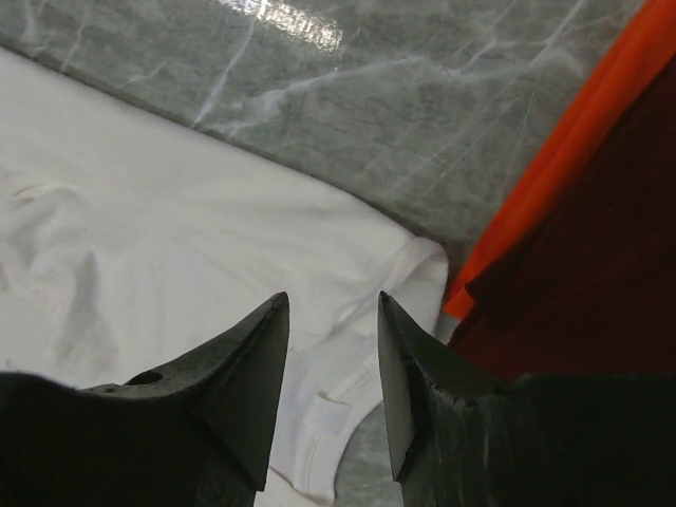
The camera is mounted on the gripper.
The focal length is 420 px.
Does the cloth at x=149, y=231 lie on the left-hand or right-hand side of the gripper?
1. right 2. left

2

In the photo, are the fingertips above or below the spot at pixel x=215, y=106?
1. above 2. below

2

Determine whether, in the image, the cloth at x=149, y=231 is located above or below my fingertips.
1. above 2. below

1

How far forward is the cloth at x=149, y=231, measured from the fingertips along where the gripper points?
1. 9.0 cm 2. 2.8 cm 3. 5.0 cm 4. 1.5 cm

1

